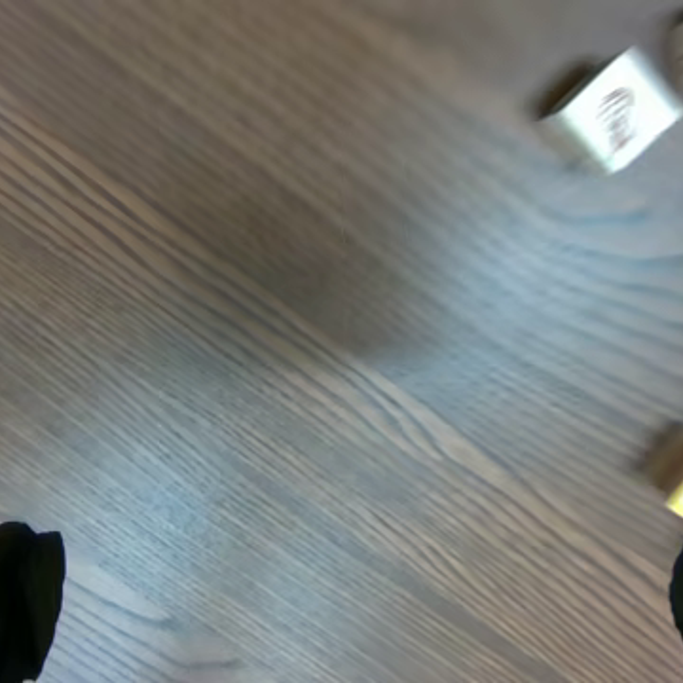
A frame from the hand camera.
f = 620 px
- forward gap from the jaw tips along the approach axis to the wooden cube at [604, 124]: 6.2 inches.
- left-right and up-down from the tool axis to the wooden cube at [604, 124]: Right: 3.6 inches, up: 1.8 inches.
